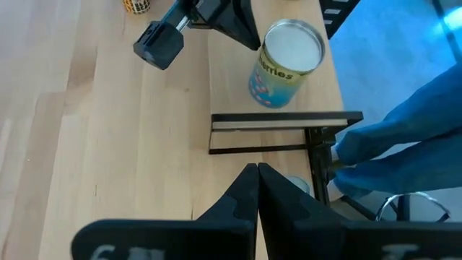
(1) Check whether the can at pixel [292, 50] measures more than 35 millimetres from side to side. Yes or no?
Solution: yes
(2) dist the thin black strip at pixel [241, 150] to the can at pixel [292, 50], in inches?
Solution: approx. 9.7 inches
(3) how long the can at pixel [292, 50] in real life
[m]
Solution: approx. 0.112 metres
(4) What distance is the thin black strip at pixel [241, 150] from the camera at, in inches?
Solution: approx. 18.1 inches
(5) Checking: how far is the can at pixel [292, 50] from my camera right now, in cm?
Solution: approx. 25.0 centimetres
